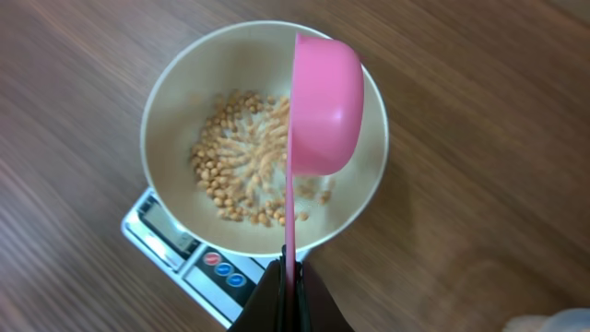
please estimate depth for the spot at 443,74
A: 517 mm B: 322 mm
B
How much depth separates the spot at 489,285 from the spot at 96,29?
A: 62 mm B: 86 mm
A
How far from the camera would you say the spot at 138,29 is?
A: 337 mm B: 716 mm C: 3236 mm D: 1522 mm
A
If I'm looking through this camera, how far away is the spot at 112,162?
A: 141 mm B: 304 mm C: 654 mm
B
